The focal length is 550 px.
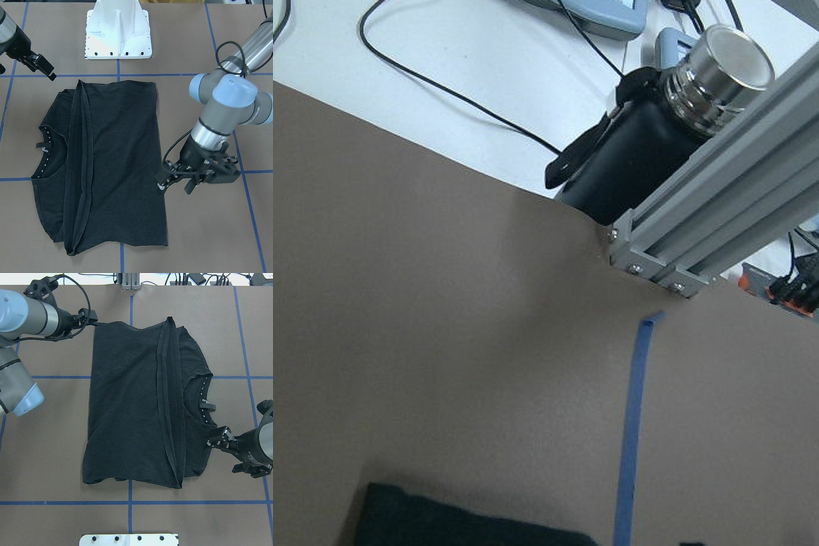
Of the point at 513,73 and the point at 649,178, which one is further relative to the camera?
the point at 513,73

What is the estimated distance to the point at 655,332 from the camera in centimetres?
35.3

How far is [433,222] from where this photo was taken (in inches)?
12.36

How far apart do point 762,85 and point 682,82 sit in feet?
0.14

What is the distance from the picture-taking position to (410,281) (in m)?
0.29

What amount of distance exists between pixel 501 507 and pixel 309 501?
8.7 cm

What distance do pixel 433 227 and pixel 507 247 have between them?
45mm

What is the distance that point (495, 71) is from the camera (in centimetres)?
52.9

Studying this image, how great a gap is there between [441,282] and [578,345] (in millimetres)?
87

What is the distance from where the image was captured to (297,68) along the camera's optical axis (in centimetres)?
43.1

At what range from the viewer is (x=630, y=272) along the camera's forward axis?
1.183ft

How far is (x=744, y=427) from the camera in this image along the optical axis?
0.35 m

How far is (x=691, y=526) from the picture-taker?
1.015ft

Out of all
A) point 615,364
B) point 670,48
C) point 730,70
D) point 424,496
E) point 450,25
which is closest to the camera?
point 424,496

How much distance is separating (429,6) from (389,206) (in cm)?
30.8

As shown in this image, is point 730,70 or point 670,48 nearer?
point 730,70

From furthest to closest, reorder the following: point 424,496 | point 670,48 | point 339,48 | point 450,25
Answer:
point 670,48 > point 450,25 > point 339,48 > point 424,496

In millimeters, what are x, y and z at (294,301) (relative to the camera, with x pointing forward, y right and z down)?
(263, -119, 14)

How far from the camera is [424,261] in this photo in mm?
302

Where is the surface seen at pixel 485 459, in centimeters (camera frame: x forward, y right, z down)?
(27.2, -3.0, 9.2)

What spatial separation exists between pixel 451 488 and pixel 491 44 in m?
0.43

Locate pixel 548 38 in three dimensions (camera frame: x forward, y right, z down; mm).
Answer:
(583, 3, -247)

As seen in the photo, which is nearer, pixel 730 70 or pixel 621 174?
pixel 730 70
